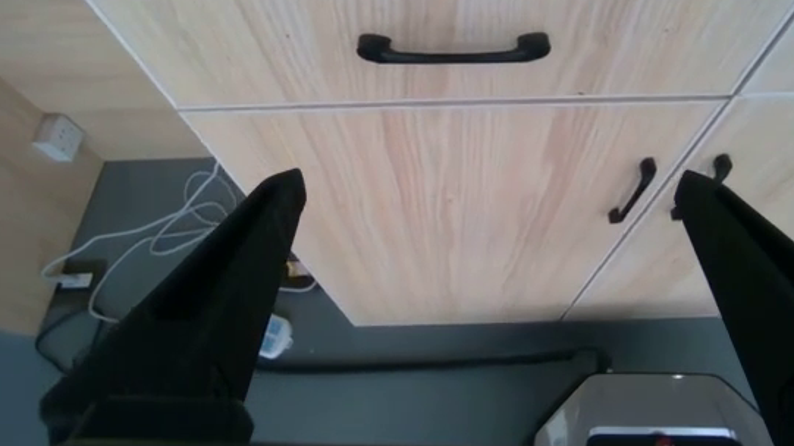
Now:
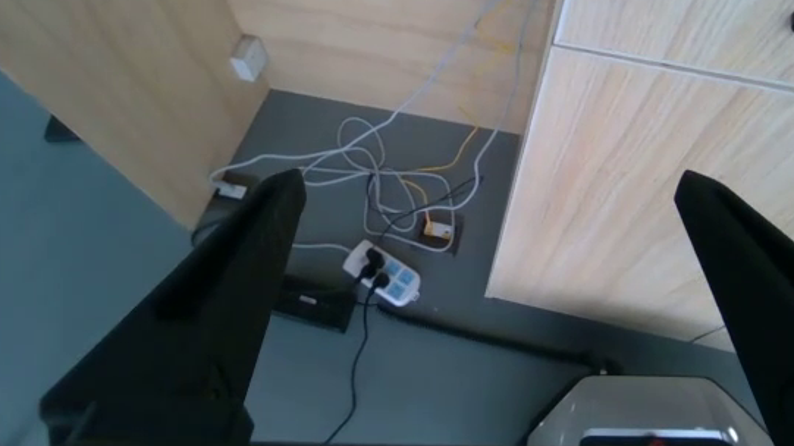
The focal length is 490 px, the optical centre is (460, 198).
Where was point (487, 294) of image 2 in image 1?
[355, 323]
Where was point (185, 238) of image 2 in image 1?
[28, 346]
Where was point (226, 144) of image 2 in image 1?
[57, 233]
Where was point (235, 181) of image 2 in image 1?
[77, 270]
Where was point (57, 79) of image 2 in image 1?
out of view
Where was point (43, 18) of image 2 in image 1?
out of view
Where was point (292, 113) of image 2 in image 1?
[131, 182]
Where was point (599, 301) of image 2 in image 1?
[452, 308]
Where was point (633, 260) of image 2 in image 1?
[444, 269]
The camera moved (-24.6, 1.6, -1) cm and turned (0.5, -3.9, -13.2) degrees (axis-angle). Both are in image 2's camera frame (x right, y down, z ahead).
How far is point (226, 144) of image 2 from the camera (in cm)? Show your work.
Match in image 1: (57, 233)
Lens distortion: small
Without the rotation = (57, 233) rotated by (-0.5, 3.9, 13.2) degrees = (112, 151)
Parallax in x = 112 - 226 = -114 px
Pixels from centre = 112 - 460 = -348 px
Depth = (focal length × move right - pixels from centre × move ahead) / parallax = (490 × (-24.6) - (-348) × (-1)) / (-114) = (-12054 - 348) / (-114) = -12402 / (-114) = 108.8 cm
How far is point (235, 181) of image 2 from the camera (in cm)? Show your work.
Match in image 1: (77, 270)
Lens distortion: small
Without the rotation = (77, 270) rotated by (-0.5, 3.9, 13.2) degrees = (121, 189)
Parallax in x = 121 - 235 = -114 px
Pixels from centre = 121 - 460 = -339 px
Depth = (focal length × move right - pixels from centre × move ahead) / parallax = (490 × (-24.6) - (-339) × (-1)) / (-114) = (-12054 - 339) / (-114) = -12393 / (-114) = 108.7 cm
